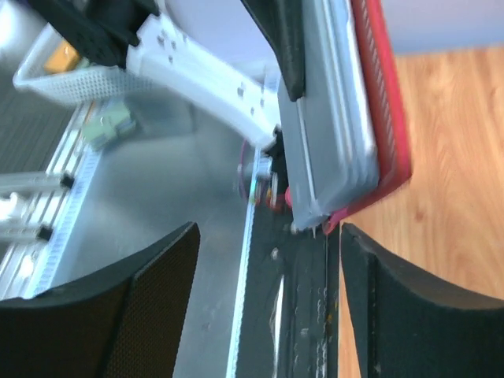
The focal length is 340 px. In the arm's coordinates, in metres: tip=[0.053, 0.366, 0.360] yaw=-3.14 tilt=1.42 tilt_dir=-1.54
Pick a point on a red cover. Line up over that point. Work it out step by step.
Red cover: pixel (383, 88)
Going straight down, the gripper lands at: (328, 339)
Error right in the picture ~ 0.045 m
Error up in the picture ~ 0.002 m
Picture right, in the arm's axes = (cos(yaw), sin(yaw)) = (cos(-3.14), sin(-3.14)) = (-1.000, -0.002)
Picture up, in the arm's axes = (-sin(yaw), cos(yaw)) = (0.002, -1.000)
Move = error right * picture right + error up * picture up = 0.045 * (-1.000, -0.002) + 0.002 * (0.002, -1.000) = (-0.045, -0.002) m
New position = tip + move = (0.053, 0.366) + (-0.045, -0.002) = (0.008, 0.364) m
Length of the move = sqrt((-0.045)**2 + (-0.002)**2) = 0.045 m
Lined up to begin with (within 0.02 m)? 0.045 >= 0.02, so no
